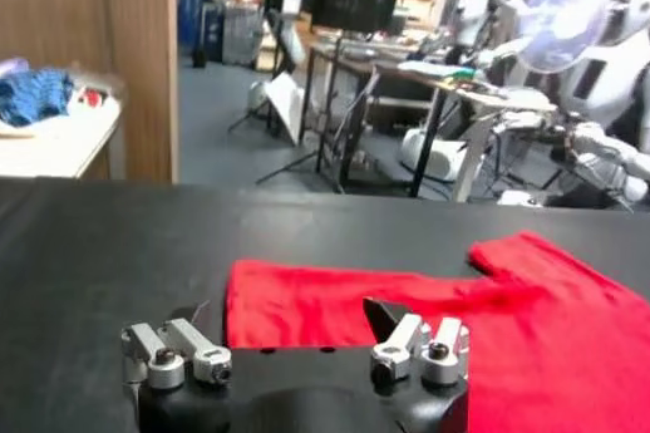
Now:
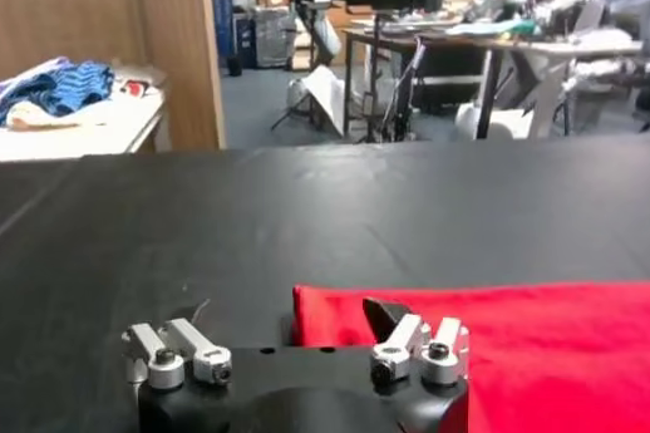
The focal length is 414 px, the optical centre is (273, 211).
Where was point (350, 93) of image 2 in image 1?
[309, 102]
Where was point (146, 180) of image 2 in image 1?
[97, 211]
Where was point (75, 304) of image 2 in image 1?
[26, 340]
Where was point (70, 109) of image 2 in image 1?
[27, 120]
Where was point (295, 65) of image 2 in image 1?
[259, 65]
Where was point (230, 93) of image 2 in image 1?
[191, 87]
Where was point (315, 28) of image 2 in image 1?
[281, 36]
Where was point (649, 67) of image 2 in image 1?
[558, 129]
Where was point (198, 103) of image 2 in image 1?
[155, 116]
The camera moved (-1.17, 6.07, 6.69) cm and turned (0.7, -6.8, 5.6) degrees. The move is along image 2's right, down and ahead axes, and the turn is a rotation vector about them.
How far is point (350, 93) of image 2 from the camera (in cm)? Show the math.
Same point in image 1: (309, 102)
Lens distortion: small
Without the rotation = (309, 102) rotated by (-0.7, 6.8, -5.6) degrees = (348, 100)
Parallax in y = 100 - 93 = 7 px, too small to triangulate
Estimated depth ~ 317.7 cm
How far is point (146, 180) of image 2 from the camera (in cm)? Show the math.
Same point in image 1: (97, 211)
Lens distortion: small
Without the rotation = (97, 211) rotated by (-0.7, 6.8, -5.6) degrees = (153, 230)
Parallax in y = 230 - 180 = 50 px
Pixels from centre = 230 - 211 = 19 px
Depth = (focal length * move down - pixels from centre * move ahead) / parallax = (414 * 6.07 - 19 * 6.69) / 50 = (2512.98 - 127.11) / 50 = 2385.87 / 50 = 47.7 cm
